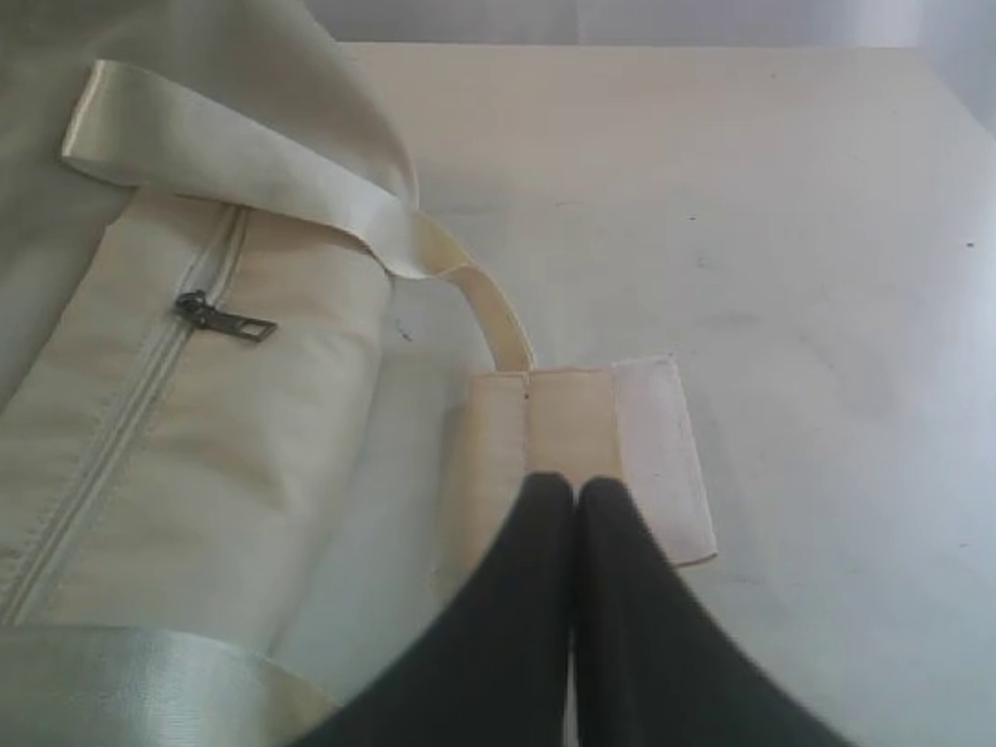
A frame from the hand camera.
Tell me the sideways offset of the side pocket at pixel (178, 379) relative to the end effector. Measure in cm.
left: 12.4 centimeters
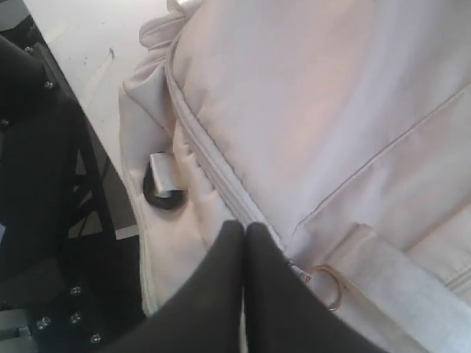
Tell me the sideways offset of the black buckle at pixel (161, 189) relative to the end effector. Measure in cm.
left: 5.8 centimeters
